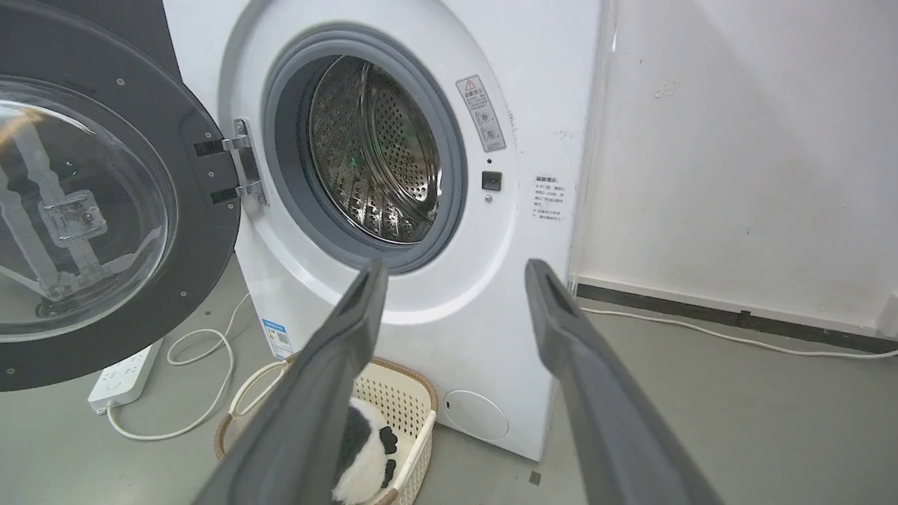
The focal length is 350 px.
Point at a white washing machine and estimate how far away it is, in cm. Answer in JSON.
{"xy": [457, 142], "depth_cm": 39.6}
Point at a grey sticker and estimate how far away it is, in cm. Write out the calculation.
Position in the image: (468, 86)
Endpoints: (466, 78), (497, 149)
Size in the image = √((497 − 466)² + (149 − 78)²) = 77 px
True size ≈ 8.1 cm
Distance from the camera = focal length × true size ÷ size in the image = 350 × 8.1 ÷ 77 = 36.8 cm
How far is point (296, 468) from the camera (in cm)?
5.7
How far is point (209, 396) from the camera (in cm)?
73.4
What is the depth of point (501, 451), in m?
0.604
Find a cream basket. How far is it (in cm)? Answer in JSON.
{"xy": [391, 386], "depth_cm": 59.9}
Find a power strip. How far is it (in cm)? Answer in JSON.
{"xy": [116, 390], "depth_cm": 72.2}
